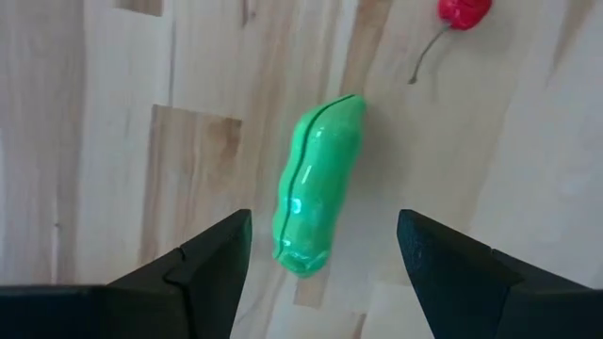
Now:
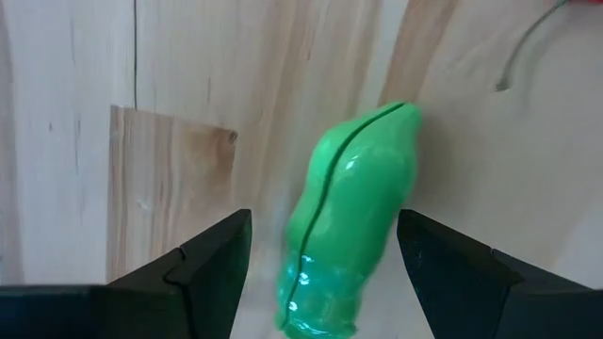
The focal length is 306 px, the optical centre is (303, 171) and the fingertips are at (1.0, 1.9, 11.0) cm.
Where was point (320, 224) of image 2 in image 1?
[301, 174]
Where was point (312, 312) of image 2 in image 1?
[300, 241]
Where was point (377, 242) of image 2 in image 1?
[340, 187]
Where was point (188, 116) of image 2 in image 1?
[208, 110]
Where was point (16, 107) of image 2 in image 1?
[86, 108]
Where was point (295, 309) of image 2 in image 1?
[289, 244]
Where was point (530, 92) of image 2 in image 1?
[435, 87]
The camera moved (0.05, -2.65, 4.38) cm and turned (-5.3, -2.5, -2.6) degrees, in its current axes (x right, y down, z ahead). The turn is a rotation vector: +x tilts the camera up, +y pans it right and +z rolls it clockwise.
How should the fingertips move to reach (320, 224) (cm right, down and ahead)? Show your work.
Match in image 1: (301, 174)
Lens distortion: small
Corrected for the turn = (301, 174) rotated by (5.3, 2.5, 2.6) degrees = (315, 146)
Shift in y = 146 − 224 = -78 px
Pixels from centre = 146 − 171 = -25 px
Depth = (focal length × move down − pixels from centre × move ahead) ÷ shift = (306 × (-2.65) − (-25) × 4.38) ÷ (-78) = (-810.9 − (-109.5)) ÷ (-78) = -701.4 ÷ (-78) = 9.0 cm
Right of the camera = (x − centre x) × depth ÷ focal length = (320 − 303) × 9.0 ÷ 306 = 0.5 cm
Down from the camera = (y − centre y) × depth ÷ focal length = (224 − 171) × 9.0 ÷ 306 = 1.6 cm
From the fingertips = (right, down, depth) − fingertips = (0.5, 1.6, 9.0) − (1.0, 1.9, 11.0) = (-0.5, -0.3, -2.0) cm
If I closed now, would that point be between the fingertips? maybe
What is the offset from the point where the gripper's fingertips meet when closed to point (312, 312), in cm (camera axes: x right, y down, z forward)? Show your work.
Match in image 1: (300, 241)
Lens distortion: small
Corrected for the turn = (300, 241) rotated by (5.3, 2.5, 2.6) degrees = (311, 212)
Shift in y = 212 − 312 = -100 px
Pixels from centre = 212 − 171 = 41 px
Depth = (focal length × move down − pixels from centre × move ahead) ÷ shift = (306 × (-2.65) − 41 × 4.38) ÷ (-100) = (-810.9 − 179.58) ÷ (-100) = -990.48 ÷ (-100) = 9.9 cm
Right of the camera = (x − centre x) × depth ÷ focal length = (312 − 303) × 9.9 ÷ 306 = 0.3 cm
Down from the camera = (y − centre y) × depth ÷ focal length = (312 − 171) × 9.9 ÷ 306 = 4.6 cm
From the fingertips = (right, down, depth) − fingertips = (0.3, 4.6, 9.9) − (1.0, 1.9, 11.0) = (-0.7, 2.7, -1.1) cm
If I closed now, would that point be between the fingertips? no
